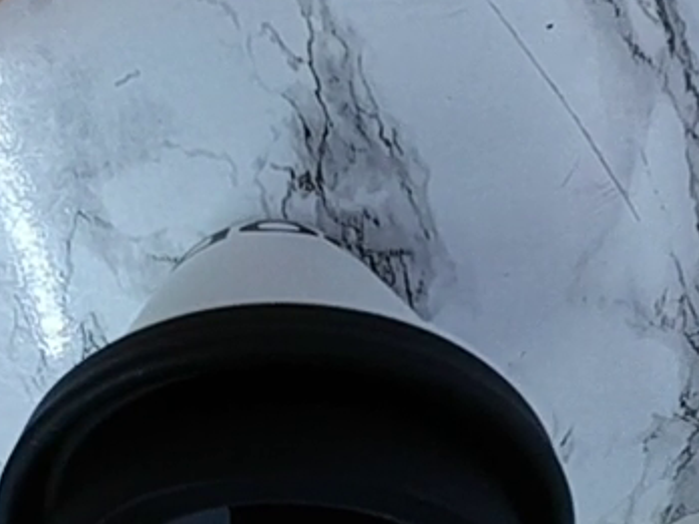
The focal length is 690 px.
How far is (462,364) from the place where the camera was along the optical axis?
0.086 m

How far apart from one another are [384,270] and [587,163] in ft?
0.231

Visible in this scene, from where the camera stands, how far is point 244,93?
0.186m

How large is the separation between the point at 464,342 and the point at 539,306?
0.026 m

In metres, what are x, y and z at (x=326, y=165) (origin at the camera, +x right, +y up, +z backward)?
(-0.006, 0.027, -0.194)

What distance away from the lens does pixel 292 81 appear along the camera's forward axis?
0.186 metres

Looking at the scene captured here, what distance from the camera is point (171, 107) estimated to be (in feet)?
0.604

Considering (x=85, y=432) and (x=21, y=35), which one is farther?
(x=21, y=35)

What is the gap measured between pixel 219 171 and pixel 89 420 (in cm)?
11.9

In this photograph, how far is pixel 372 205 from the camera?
199 mm

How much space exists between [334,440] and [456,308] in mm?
140

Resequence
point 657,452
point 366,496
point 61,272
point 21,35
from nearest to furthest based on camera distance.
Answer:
point 366,496, point 21,35, point 61,272, point 657,452

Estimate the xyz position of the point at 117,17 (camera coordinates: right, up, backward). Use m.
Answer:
(-0.063, 0.068, -0.175)

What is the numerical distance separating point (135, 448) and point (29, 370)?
0.148 metres

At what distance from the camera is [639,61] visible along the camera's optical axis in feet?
0.640

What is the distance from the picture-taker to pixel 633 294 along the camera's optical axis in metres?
0.217

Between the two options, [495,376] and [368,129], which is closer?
[495,376]

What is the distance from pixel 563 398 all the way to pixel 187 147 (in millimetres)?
146

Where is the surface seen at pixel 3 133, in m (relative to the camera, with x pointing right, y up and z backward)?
(-0.099, 0.037, -0.180)

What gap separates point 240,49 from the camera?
0.182 meters

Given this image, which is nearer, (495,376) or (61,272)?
(495,376)

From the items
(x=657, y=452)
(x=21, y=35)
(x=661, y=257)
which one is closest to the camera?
(x=21, y=35)

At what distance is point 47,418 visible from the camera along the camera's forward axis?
0.266 ft
